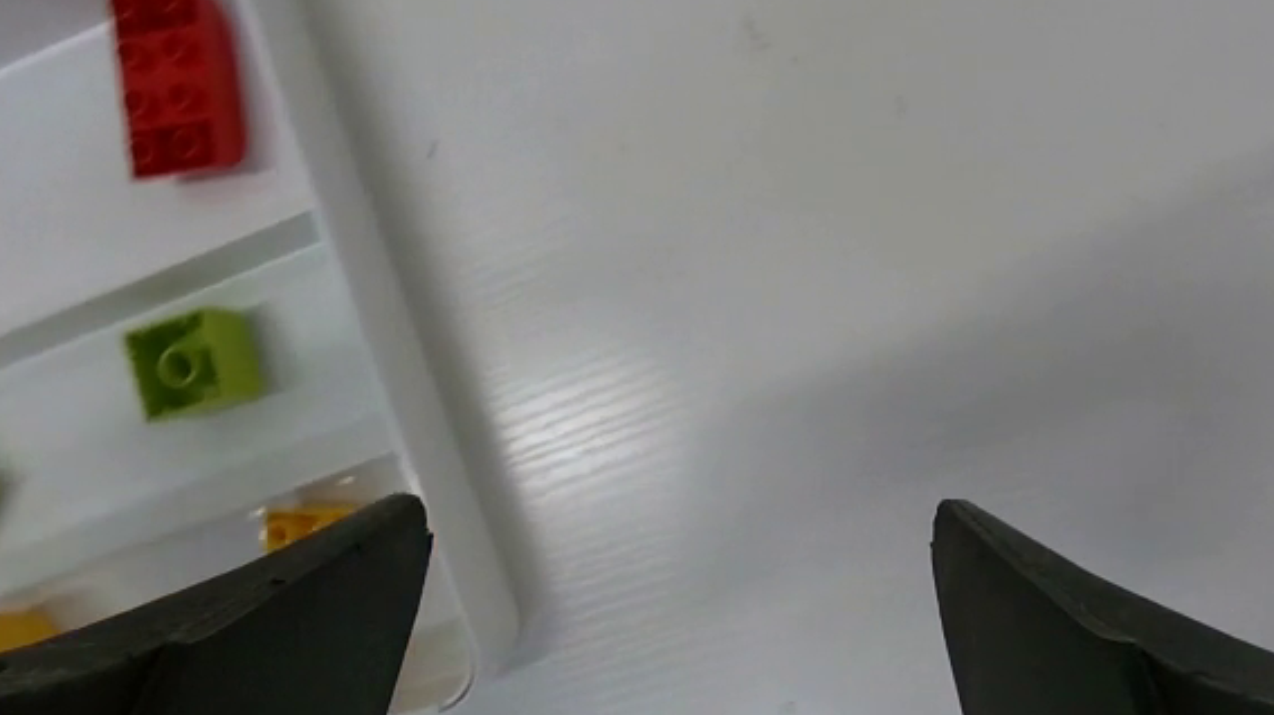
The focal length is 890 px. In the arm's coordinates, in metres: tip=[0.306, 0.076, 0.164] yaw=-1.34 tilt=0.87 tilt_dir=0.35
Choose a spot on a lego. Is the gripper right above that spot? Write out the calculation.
Lego: pixel (192, 363)
Spot straight below the gripper: (754, 459)
Gap right in the picture: about -0.189 m
Gap up in the picture: about 0.031 m
Picture right, in the arm's axes = (cos(yaw), sin(yaw)) = (cos(-1.34), sin(-1.34)) = (0.229, -0.973)
Picture up, in the arm's axes = (-sin(yaw), cos(yaw)) = (0.973, 0.229)
Move = gap right * picture right + gap up * picture up = -0.189 * (0.229, -0.973) + 0.031 * (0.973, 0.229) = (-0.013, 0.191) m
New position = tip + move = (0.306, 0.076) + (-0.013, 0.191) = (0.293, 0.267) m
Length of the move = sqrt((-0.013)^2 + 0.191^2) = 0.191 m
Lined up (within 0.02 m)? 0.191 >= 0.02, so no
